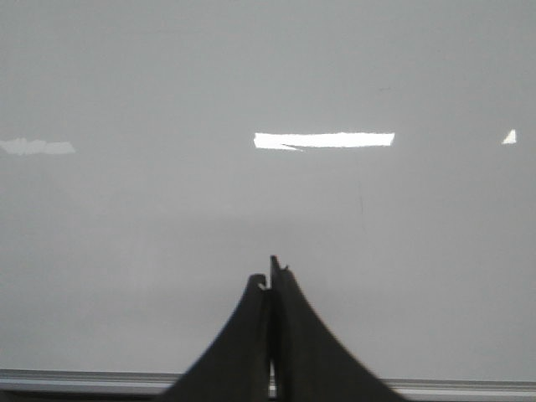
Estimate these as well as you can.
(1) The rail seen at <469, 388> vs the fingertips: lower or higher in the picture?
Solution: lower
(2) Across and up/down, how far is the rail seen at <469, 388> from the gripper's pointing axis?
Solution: 165 mm to the right / 204 mm down
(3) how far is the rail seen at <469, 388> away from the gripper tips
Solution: 313 mm
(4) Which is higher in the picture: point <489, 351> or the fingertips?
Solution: the fingertips
